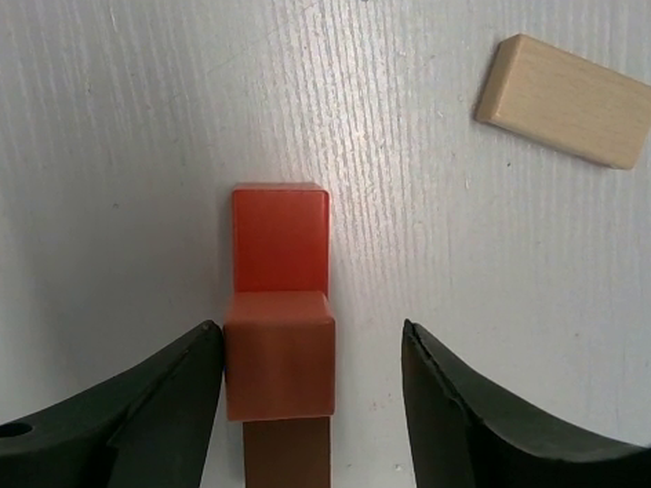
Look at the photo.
**Can the hand, opened 0.04 m, get around the brown-orange cube @ (280, 334)?**
yes

**Please tell me the depth of the brown-orange cube @ (280, 334) as seen from the camera. Report lengths in m.**
about 0.142 m

